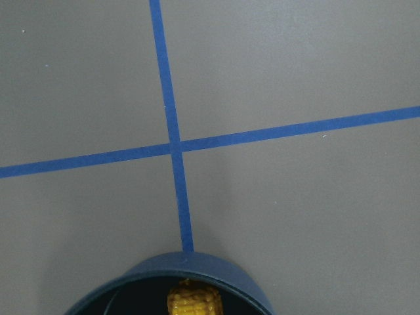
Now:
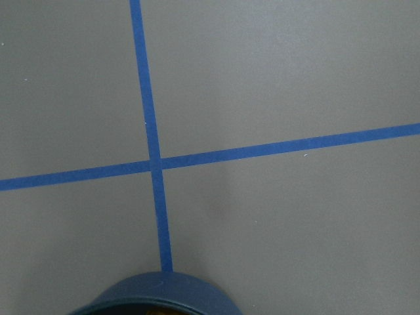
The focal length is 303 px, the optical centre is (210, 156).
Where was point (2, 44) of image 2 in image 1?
[23, 31]
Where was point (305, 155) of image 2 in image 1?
[324, 136]
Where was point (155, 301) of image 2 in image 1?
[184, 273]
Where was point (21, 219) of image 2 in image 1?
[44, 202]
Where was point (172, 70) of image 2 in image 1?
[190, 54]
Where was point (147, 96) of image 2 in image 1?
[166, 79]
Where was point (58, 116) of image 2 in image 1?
[79, 101]
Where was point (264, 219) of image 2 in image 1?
[283, 200]
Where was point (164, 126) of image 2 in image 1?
[183, 110]
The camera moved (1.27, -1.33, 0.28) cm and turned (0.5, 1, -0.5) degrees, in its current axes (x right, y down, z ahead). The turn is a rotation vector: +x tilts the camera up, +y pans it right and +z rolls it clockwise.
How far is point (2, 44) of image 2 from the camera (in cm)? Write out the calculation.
Match in image 1: (23, 31)
Lens distortion: small
With the camera's turn undone = (23, 31) rotated by (-0.5, -1, 0.5) degrees = (17, 31)
Shift in x = 17 - 2 = 15 px
Pixels from centre = 17 - 210 = -193 px
Depth = (focal length * move right - pixels from centre * move ahead) / shift = (303 * 1.27 - (-193) * 0.28) / 15 = (384.81 - (-54.04)) / 15 = 438.85 / 15 = 29.3 cm
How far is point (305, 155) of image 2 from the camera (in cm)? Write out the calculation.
Match in image 1: (324, 136)
Lens distortion: small
With the camera's turn undone = (324, 136) rotated by (-0.5, -1, 0.5) degrees = (318, 140)
Shift in y = 140 - 155 = -15 px
Pixels from centre = 140 - 156 = -16 px
Depth = (focal length * move down - pixels from centre * move ahead) / shift = (303 * (-1.33) - (-16) * 0.28) / (-15) = (-402.99 - (-4.48)) / (-15) = -398.51 / (-15) = 26.6 cm
